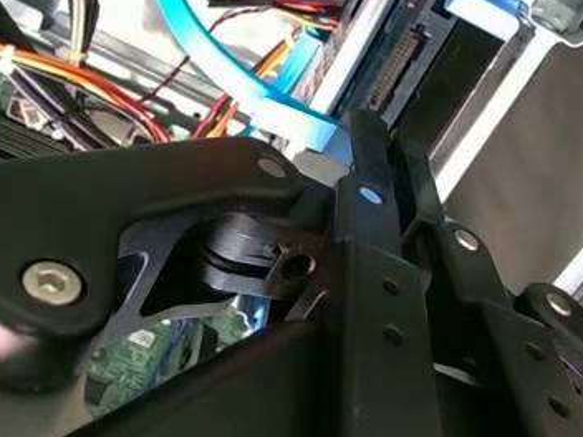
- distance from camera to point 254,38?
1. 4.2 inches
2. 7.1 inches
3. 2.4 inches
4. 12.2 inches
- 4
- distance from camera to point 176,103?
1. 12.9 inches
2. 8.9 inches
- 1
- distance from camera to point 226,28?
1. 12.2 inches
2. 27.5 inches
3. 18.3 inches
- 1
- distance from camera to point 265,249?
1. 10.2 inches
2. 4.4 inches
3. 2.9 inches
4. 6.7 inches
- 2
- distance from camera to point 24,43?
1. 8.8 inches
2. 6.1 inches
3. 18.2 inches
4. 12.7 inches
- 1
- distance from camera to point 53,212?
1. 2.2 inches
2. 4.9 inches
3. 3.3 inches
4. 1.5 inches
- 3
